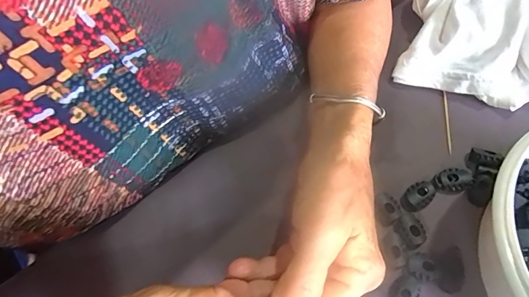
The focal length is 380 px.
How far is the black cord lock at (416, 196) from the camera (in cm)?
27.3
